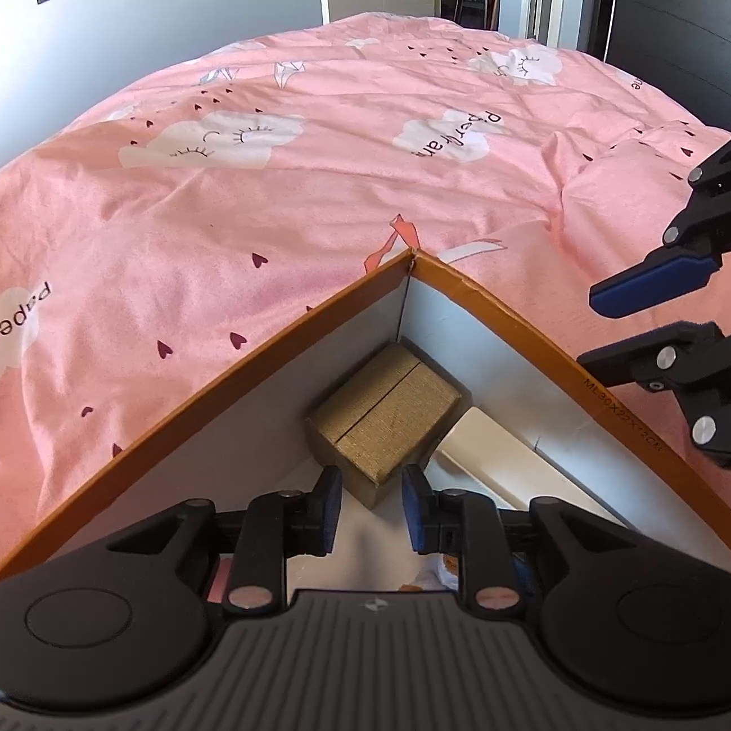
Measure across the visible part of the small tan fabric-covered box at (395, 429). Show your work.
Real size ≈ 5.4 cm
Edges: (350, 376), (424, 463)
Size in the image = √((424 − 350)² + (463 − 376)²) = 114 px
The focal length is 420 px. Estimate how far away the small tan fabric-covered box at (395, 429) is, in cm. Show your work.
Depth = focal length × real size / size in the image = 420 × 5.4 / 114 = 19.9 cm
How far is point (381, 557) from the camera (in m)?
0.20
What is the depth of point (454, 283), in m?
0.16
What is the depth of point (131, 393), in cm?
25.2
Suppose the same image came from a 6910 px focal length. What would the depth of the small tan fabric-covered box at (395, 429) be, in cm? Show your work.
Depth = focal length × real size / size in the image = 6910 × 5.4 / 114 = 327.3 cm
